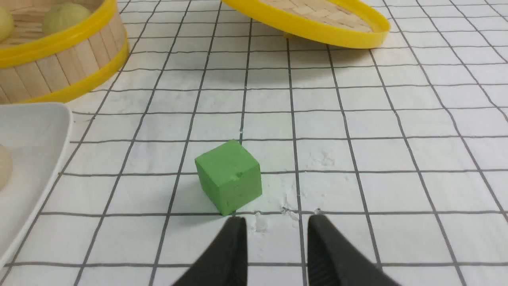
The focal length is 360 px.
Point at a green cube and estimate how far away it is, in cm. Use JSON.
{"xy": [229, 176], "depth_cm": 24.4}
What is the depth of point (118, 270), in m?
0.24
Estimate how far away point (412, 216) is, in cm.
25.8
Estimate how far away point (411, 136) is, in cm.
31.9
